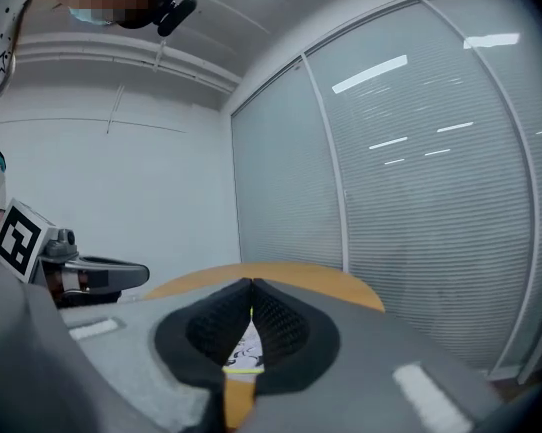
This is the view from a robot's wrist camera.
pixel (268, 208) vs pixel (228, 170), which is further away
pixel (228, 170)

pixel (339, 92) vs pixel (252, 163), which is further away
pixel (252, 163)

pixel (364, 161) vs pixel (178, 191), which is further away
pixel (178, 191)

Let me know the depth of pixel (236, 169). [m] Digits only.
1.6

